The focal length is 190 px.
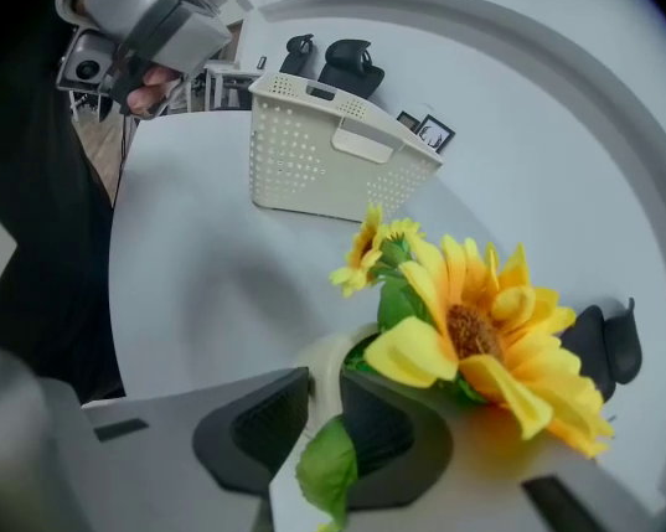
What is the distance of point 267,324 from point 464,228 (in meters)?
0.597

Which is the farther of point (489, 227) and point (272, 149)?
point (489, 227)

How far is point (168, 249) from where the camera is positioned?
171 mm

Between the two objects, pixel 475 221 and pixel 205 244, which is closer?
pixel 205 244

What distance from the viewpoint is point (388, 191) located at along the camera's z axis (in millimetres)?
233

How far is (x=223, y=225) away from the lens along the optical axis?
0.213 metres

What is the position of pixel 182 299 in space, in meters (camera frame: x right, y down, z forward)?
(-0.147, 0.031, 0.152)

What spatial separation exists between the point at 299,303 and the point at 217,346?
0.299 feet

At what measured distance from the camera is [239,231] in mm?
216

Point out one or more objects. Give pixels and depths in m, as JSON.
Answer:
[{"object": "basket", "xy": [326, 151], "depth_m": 0.178}, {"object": "bench", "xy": [215, 251], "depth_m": 0.191}]

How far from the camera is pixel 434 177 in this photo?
2.290 ft

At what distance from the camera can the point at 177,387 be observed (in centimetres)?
11.1

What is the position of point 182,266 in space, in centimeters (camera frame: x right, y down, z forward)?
(-16.0, -0.2, 16.8)

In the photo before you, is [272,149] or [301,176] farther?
[301,176]

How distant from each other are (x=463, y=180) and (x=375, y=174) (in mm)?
684

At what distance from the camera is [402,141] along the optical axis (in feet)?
0.569

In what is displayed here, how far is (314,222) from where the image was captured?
267 millimetres

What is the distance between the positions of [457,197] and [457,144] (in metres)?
0.217
